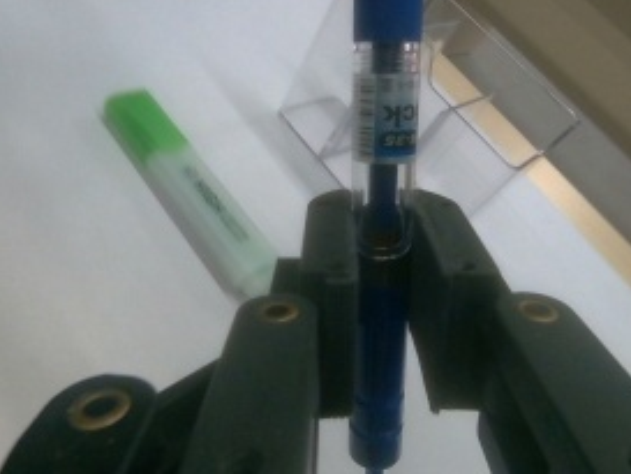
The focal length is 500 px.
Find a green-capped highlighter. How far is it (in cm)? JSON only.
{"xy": [232, 246], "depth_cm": 21.9}
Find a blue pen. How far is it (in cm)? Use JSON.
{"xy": [370, 428], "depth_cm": 9.0}
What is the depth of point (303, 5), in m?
0.414
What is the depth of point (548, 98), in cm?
26.0
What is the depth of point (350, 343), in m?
0.068
